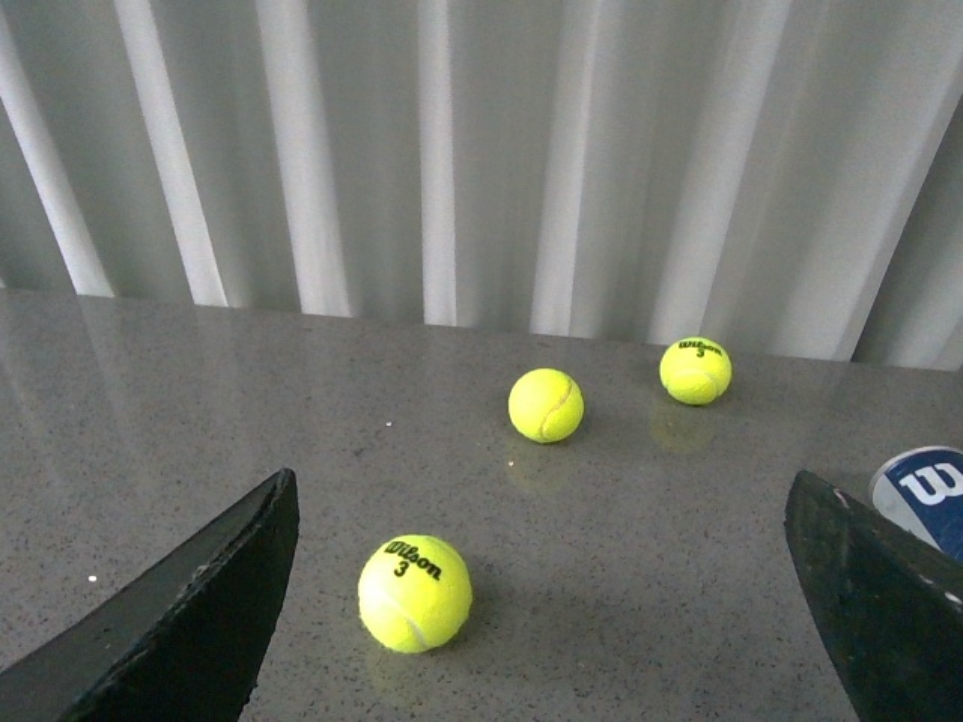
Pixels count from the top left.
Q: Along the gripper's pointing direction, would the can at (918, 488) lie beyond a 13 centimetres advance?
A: yes
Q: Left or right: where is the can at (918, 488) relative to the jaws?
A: right
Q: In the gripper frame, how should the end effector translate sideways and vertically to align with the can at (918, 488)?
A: 26.6 centimetres to the right, 18.1 centimetres down
